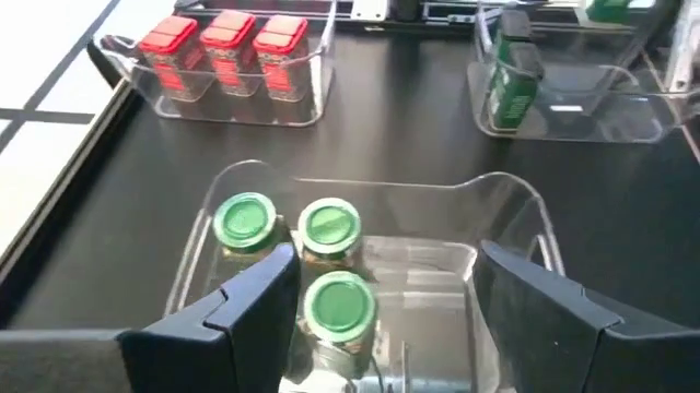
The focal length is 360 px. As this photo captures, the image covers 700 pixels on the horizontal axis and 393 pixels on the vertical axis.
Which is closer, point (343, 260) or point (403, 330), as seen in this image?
point (343, 260)

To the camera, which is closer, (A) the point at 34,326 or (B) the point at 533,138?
(A) the point at 34,326

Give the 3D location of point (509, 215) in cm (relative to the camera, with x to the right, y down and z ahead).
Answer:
(12.8, 1.3, 29.0)

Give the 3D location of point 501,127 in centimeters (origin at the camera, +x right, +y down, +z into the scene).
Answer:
(18.1, -8.9, 43.0)

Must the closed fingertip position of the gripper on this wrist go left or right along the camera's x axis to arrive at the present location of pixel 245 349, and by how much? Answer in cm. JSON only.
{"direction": "left", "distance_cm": 2.9}

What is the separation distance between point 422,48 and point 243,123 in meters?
0.292

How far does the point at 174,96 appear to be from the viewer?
44.5 cm

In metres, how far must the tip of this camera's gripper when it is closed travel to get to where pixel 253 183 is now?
0.211

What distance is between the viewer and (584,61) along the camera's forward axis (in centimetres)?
50.9

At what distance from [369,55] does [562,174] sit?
1.032 feet

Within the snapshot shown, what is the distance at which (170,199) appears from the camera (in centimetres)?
39.9

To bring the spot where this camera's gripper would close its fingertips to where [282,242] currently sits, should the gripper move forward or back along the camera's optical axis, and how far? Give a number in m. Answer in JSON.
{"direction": "forward", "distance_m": 0.155}

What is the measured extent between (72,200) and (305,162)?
0.881 ft

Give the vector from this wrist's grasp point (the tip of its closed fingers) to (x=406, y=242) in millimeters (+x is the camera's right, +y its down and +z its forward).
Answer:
(44, 25, 253)

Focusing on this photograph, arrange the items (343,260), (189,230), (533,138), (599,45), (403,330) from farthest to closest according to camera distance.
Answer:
(599,45)
(533,138)
(189,230)
(403,330)
(343,260)

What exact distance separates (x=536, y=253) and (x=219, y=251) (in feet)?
0.789

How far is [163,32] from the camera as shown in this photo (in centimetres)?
42.2

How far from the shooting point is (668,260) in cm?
34.6

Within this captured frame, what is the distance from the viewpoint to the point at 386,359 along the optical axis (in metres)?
0.301

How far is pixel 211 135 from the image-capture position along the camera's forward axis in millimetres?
450

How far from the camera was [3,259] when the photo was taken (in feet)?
1.122

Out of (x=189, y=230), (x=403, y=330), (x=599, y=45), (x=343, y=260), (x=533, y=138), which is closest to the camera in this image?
(x=343, y=260)

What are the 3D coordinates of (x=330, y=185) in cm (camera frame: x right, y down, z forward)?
(-1.9, -1.3, 30.3)

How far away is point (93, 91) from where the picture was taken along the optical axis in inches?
70.35

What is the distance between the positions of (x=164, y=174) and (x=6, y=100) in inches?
81.97

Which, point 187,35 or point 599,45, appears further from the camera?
point 599,45

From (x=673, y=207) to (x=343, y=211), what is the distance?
14.71 inches
